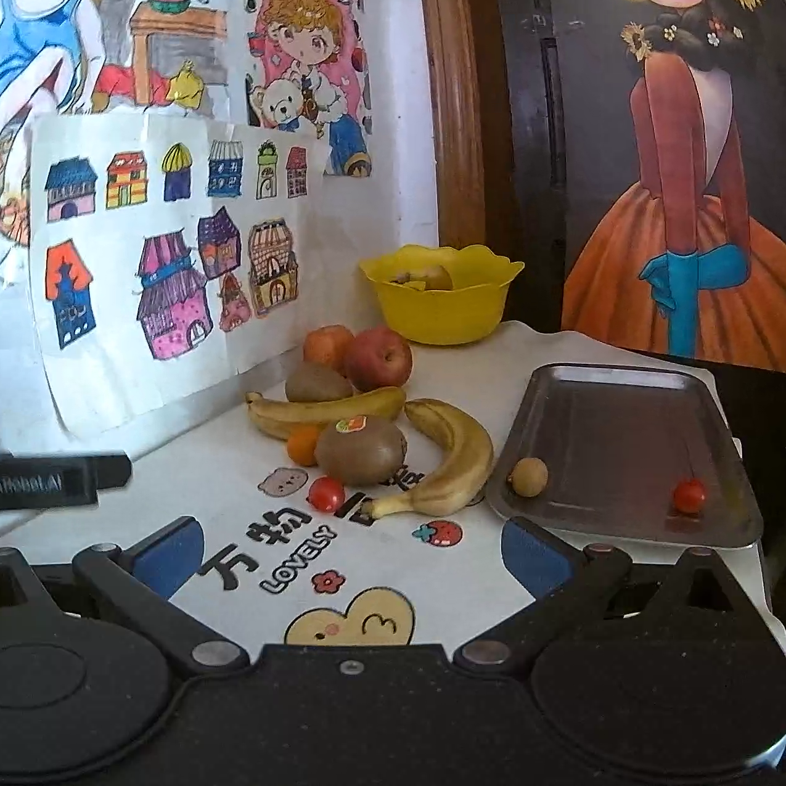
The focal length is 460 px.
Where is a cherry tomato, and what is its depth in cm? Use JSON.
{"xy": [328, 495], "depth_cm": 31.2}
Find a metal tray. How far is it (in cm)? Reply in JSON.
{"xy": [616, 436], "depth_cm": 37.2}
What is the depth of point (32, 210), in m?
0.259
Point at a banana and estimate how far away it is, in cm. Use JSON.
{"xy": [273, 417], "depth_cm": 40.4}
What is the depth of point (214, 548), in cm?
28.5
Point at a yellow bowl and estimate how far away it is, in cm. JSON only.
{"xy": [465, 314], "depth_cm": 56.3}
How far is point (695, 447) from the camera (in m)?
0.327
